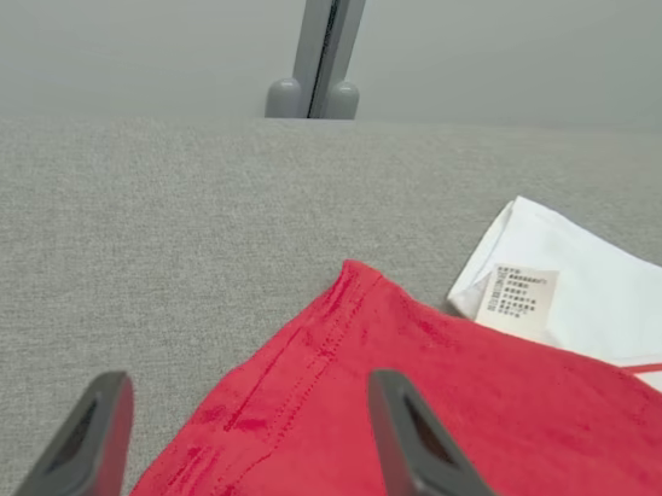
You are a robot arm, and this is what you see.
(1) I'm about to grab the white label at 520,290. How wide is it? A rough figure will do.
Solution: 26 millimeters
